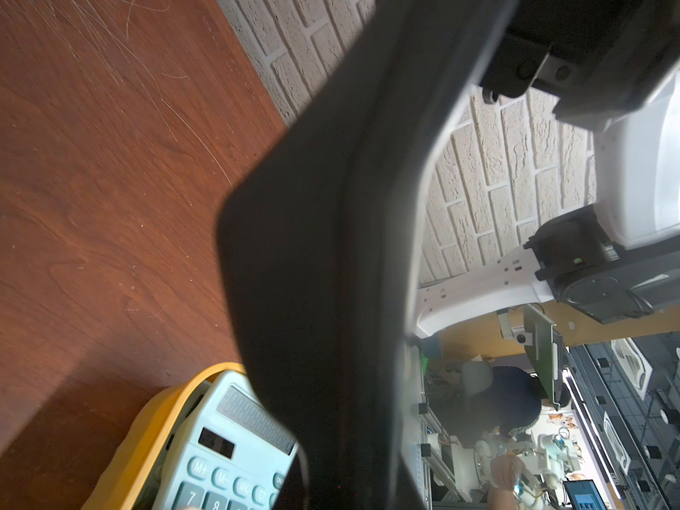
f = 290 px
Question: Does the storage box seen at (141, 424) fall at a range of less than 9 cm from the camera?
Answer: no

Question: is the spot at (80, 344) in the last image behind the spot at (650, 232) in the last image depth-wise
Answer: no

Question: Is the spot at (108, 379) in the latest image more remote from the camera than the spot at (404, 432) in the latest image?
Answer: yes

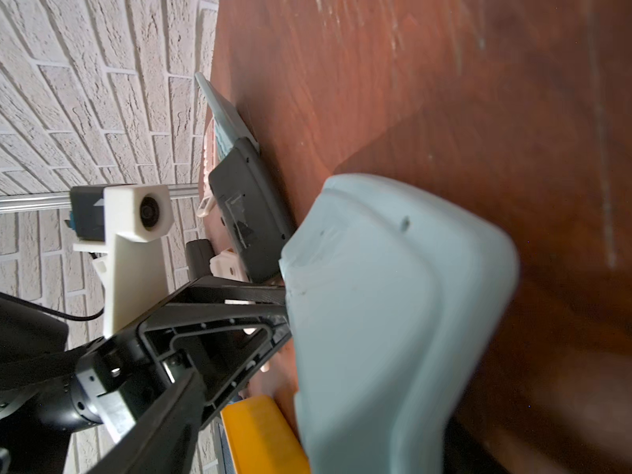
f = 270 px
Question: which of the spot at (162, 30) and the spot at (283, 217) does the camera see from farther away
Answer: the spot at (162, 30)

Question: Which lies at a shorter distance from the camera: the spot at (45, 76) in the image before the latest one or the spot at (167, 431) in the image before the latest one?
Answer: the spot at (167, 431) in the image before the latest one

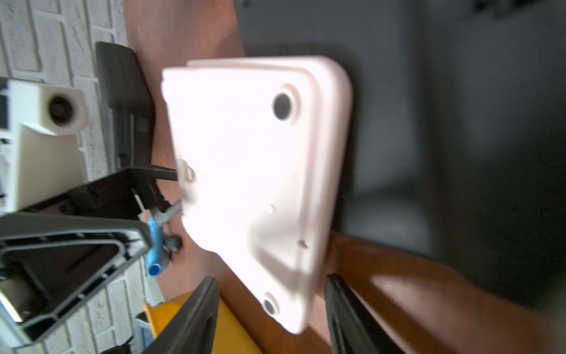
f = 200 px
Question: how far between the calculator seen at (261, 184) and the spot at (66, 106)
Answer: 16.6 cm

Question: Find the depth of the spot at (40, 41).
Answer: 43.4 cm

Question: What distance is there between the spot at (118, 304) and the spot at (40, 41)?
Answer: 69.0 cm

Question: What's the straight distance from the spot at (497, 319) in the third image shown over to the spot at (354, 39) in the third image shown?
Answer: 9.2 cm

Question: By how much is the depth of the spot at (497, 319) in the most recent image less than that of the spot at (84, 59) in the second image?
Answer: 32.0 cm

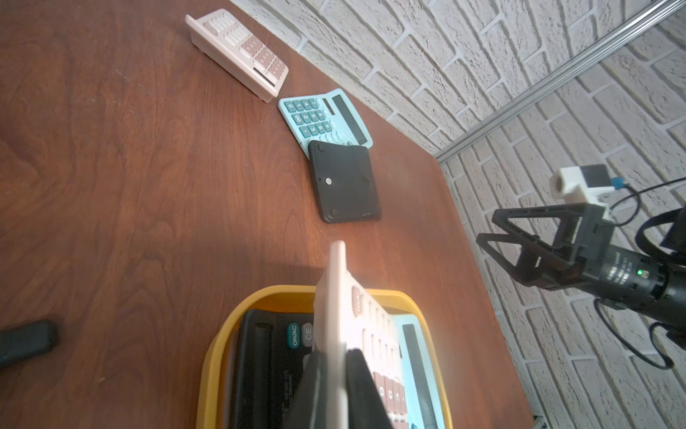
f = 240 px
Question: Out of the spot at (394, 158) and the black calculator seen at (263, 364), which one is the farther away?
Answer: the spot at (394, 158)

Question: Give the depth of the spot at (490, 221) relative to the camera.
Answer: 71.3 cm

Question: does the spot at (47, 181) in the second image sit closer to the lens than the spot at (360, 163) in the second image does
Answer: no

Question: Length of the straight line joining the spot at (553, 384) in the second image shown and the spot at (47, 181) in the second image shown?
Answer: 97.5 cm

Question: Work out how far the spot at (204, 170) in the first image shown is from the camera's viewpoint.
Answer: 34.6 cm

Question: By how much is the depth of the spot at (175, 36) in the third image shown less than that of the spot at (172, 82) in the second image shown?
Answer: 23.3 cm

